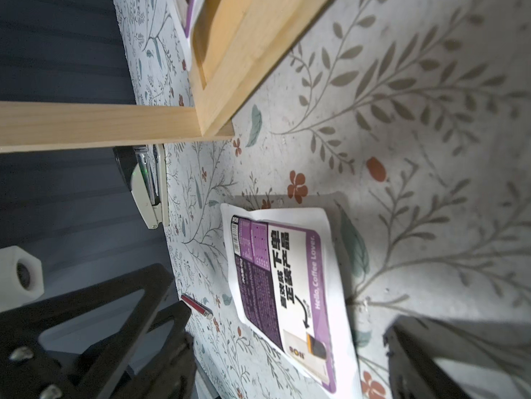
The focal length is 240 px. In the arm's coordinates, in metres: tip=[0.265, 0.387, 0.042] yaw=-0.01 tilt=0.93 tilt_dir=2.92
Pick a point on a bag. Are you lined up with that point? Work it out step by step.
Bag: at (287, 290)
Where the gripper would land, going straight down: (342, 315)
Error right in the picture ≈ -0.037 m
Error up in the picture ≈ -0.005 m (measured in the arm's xy plane; from this camera angle, the point appears above the landing spot)
Picture right, in the arm's axes = (cos(yaw), sin(yaw)) = (cos(-0.01), sin(-0.01)) = (1.000, -0.010)
Picture up, in the arm's axes = (-sin(yaw), cos(yaw)) = (0.010, 1.000)
Move = error right × picture right + error up × picture up = -0.037 × (1.000, -0.010) + (-0.005) × (0.010, 1.000) = (-0.037, -0.005) m
Goal = tip + move = (0.265, 0.387) + (-0.037, -0.005) = (0.228, 0.382) m
Distance to move = √((-0.037)² + (-0.005)²) = 0.037 m
Lined up (within 0.02 m)? 0.037 ≥ 0.02, so no
